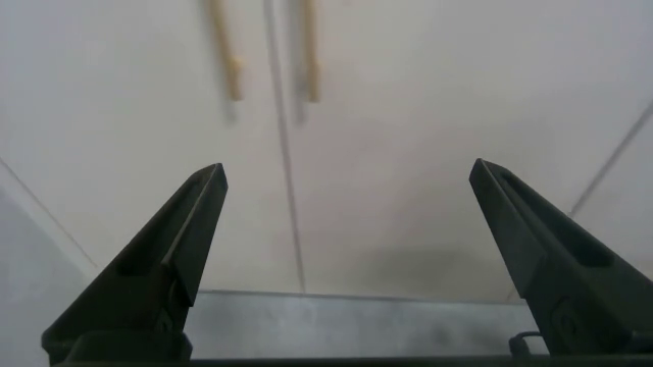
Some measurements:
How far is pixel [245, 352] away from pixel [439, 173] (cm)?
Answer:
57.2 cm
what depth is pixel [560, 125] at
Report lengths in cm.
Answer:
37.8 cm
How far is pixel [301, 273] away from pixel [490, 129] (cm)?
Answer:
40.3 cm
I'd like the distance from the camera to pixel [490, 129]. Report lengths in cm.
Answer:
38.3 cm
Could you check if pixel [245, 352] is closer to the camera than 50 cm?
Answer:
No
What's the camera's distance to pixel [439, 173] (cm)?
Answer:
43.4 cm
Depth reading at pixel [301, 273] (cm)?
Answer:
62.0 cm
